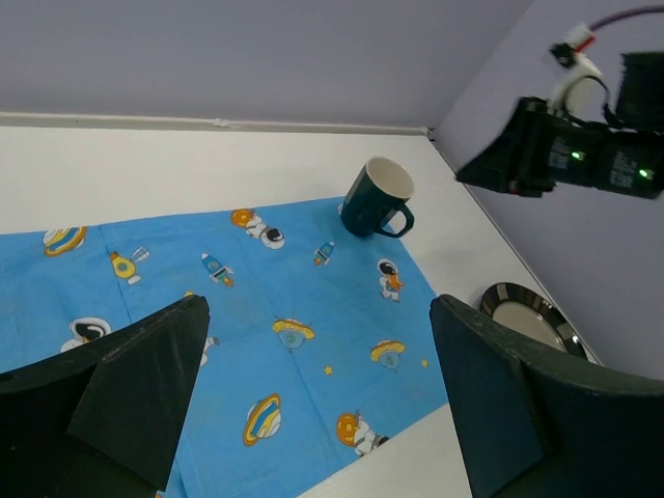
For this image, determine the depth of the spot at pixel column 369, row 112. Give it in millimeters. 851 mm
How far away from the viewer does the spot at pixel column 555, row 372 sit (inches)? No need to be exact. 3 in
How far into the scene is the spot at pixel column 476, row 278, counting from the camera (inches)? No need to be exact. 29 in
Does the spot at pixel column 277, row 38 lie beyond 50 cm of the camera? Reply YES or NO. YES
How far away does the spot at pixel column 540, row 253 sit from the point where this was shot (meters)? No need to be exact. 0.85 m
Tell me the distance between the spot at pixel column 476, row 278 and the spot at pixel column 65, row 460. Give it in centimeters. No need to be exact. 72 cm
